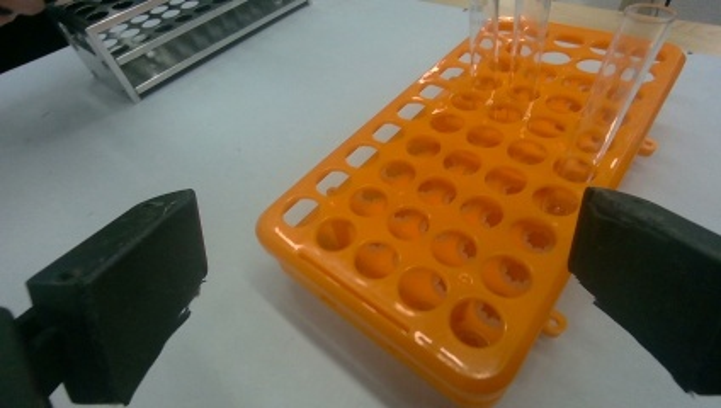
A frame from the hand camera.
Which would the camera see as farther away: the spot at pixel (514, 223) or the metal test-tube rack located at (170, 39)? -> Probably the metal test-tube rack located at (170, 39).
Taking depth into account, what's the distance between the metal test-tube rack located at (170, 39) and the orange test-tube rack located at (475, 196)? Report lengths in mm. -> I get 338 millimetres.
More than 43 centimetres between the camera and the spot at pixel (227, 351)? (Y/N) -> N
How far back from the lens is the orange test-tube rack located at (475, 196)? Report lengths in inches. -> I'd say 6.5 inches.
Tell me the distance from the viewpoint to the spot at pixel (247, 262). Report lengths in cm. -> It's roughly 21.8 centimetres from the lens.
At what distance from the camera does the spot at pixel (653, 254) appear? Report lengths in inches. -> Approximately 2.6 inches.
